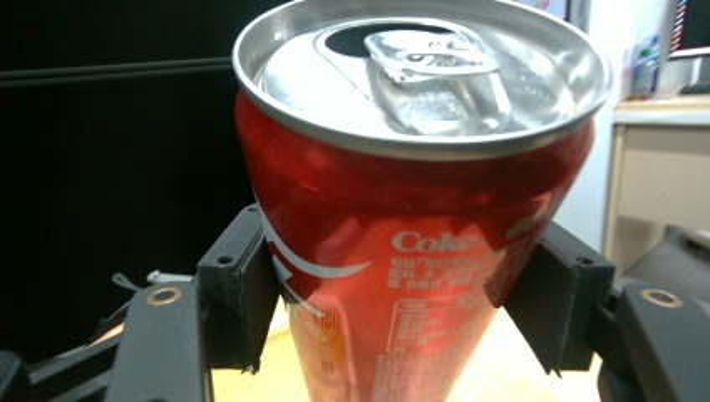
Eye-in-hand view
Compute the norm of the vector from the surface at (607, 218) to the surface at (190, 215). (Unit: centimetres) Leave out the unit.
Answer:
150.7
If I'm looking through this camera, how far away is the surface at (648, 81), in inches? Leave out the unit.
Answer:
55.2
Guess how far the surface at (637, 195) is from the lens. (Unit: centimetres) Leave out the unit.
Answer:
133.1
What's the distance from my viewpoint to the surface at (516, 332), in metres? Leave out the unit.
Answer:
0.466
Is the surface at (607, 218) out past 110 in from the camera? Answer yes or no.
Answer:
no
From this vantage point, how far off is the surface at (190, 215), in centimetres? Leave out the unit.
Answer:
69.1
